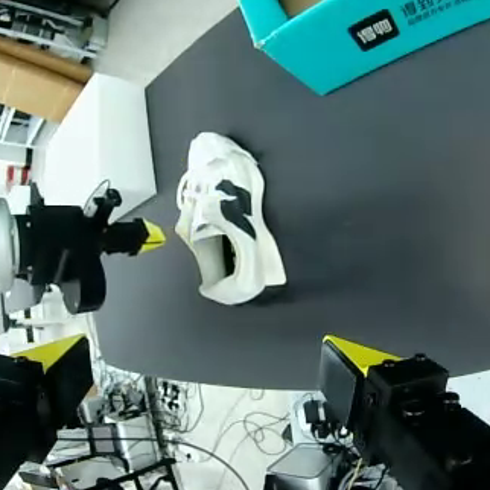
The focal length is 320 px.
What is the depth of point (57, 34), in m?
2.741
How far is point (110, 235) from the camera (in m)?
0.350
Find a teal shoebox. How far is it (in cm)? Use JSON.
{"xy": [318, 58], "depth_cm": 33.8}
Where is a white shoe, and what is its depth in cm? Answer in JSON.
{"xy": [221, 225], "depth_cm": 43.2}
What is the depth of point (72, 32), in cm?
285.5
